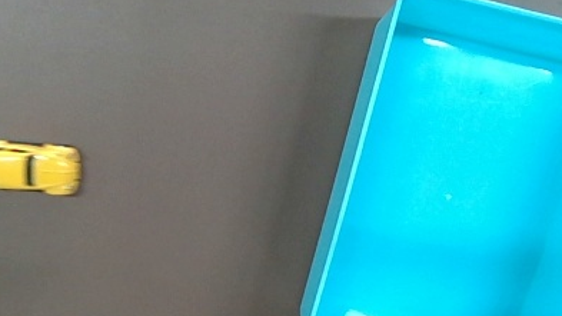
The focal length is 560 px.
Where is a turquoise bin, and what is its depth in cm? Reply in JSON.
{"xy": [512, 139], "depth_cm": 52.6}
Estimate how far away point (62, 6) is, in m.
0.507
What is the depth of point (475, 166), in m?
0.532
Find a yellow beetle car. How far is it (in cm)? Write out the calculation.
Location: (0, 165)
Edges: (21, 189), (24, 143)
Apparent size = √((24 - 21)² + (189 - 143)²) = 46 px
Physical size ≈ 4.3 cm
Distance from the camera = focal length × physical size / apparent size = 560 × 4.3 / 46 = 52.3 cm
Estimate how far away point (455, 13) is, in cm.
44.0
